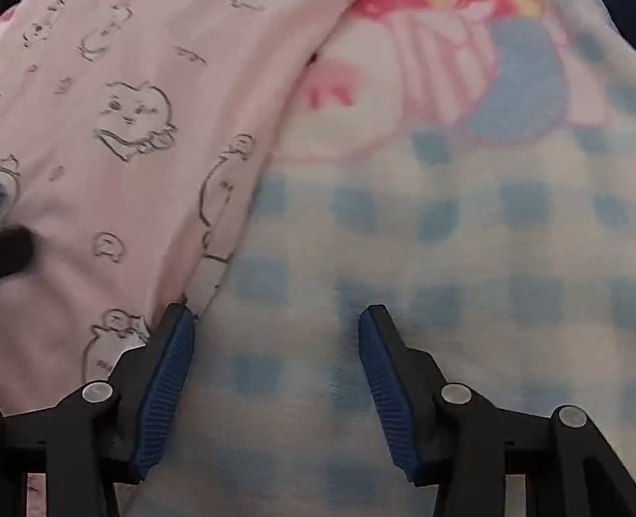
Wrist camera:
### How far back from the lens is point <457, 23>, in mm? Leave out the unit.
155

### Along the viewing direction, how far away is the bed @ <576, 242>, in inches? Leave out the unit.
4.0

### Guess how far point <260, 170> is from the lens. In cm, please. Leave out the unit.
13.8

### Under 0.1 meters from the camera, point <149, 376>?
Yes

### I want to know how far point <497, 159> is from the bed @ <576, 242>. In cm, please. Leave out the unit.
3.8

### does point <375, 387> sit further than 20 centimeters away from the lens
No

